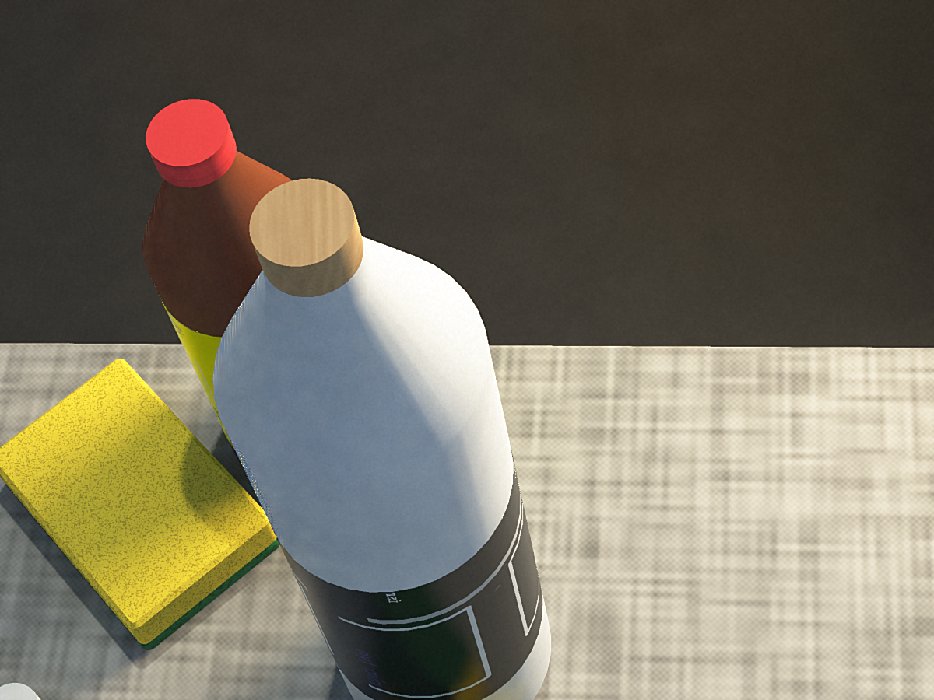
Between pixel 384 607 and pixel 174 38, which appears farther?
pixel 174 38

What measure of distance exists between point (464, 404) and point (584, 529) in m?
0.25

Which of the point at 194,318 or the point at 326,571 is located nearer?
the point at 326,571

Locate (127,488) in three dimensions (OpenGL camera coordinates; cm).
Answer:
(-14.6, -6.0, -83.8)

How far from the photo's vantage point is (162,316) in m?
1.88

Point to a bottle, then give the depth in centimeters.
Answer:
[382,457], 58.6 centimeters

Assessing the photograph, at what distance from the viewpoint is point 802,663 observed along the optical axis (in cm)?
78.8

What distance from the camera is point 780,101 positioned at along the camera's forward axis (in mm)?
1918

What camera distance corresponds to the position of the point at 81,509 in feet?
2.74

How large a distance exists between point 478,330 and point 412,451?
0.05m

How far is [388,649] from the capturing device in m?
0.70

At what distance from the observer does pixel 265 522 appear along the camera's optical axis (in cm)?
82.3

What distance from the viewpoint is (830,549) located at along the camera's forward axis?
0.81m

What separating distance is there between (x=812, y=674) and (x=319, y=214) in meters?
0.34

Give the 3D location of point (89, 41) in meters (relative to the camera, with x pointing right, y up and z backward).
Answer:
(-0.402, 0.328, -2.070)

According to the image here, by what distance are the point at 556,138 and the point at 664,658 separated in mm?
1181

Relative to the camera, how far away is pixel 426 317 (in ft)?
1.92

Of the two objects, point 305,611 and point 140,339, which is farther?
point 140,339
